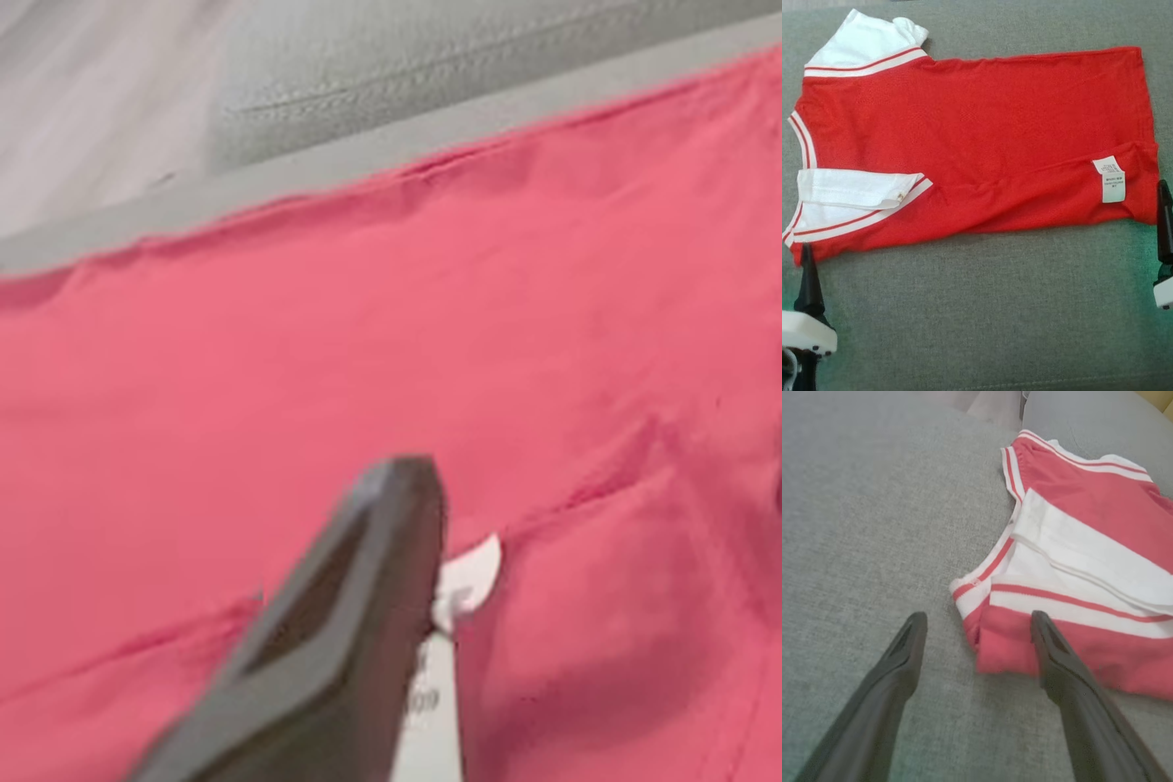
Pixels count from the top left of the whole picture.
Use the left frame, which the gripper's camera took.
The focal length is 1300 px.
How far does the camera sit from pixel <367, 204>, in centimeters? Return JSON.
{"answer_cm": 31.5}
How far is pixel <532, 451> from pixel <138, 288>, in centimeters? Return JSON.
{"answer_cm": 15.0}
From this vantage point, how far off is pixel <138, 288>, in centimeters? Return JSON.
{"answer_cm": 33.7}
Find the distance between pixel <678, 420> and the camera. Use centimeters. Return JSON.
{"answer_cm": 20.3}
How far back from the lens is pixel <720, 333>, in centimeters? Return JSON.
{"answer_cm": 22.4}
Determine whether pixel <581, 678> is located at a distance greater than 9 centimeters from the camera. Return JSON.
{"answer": true}
